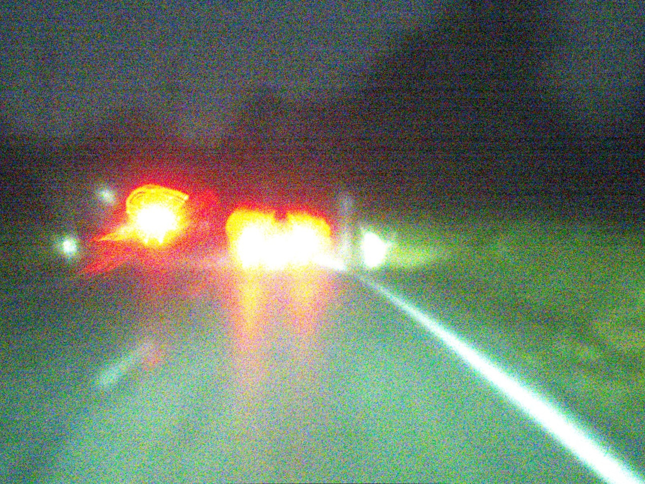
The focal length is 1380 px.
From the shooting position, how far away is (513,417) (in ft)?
34.7

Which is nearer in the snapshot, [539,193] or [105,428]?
[105,428]

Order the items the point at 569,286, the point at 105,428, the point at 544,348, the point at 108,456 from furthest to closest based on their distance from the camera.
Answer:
the point at 569,286, the point at 544,348, the point at 105,428, the point at 108,456

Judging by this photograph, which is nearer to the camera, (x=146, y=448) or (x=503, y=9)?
(x=146, y=448)

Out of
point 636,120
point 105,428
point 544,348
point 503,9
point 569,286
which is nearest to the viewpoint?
point 105,428

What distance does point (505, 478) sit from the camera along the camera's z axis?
7.88m

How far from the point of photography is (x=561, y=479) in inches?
312

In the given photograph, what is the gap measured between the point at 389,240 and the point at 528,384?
31456mm

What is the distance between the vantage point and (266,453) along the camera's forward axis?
8897 millimetres

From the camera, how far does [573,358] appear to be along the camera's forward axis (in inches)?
612

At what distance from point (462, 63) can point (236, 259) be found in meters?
17.1

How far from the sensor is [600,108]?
35.9m

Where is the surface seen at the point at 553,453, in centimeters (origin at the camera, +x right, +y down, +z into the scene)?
(151, 138, 904)

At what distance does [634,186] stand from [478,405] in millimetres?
21470

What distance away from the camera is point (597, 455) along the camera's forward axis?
8960 millimetres

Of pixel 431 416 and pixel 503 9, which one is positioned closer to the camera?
pixel 431 416

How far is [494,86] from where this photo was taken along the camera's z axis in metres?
46.6

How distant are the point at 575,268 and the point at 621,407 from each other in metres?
20.9

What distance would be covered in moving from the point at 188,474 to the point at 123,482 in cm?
39

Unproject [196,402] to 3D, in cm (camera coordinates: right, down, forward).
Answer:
(-102, 129, 1119)

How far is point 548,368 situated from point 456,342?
330 cm

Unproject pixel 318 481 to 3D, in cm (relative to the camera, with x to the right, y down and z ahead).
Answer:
(-2, 136, 791)

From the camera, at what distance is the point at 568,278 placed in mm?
31881
